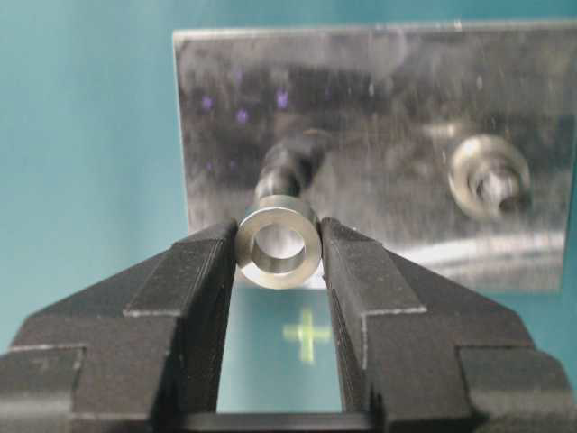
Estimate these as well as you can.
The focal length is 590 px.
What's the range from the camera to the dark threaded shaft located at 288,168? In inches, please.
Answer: 7.7 inches.
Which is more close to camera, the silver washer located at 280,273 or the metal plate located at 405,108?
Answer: The silver washer.
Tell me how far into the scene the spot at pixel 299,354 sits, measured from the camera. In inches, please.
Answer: 11.1 inches.
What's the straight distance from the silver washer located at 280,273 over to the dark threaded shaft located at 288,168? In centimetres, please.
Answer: 5.2 centimetres.
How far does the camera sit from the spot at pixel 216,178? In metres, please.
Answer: 0.238 metres.
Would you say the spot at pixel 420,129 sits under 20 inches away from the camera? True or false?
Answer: True.
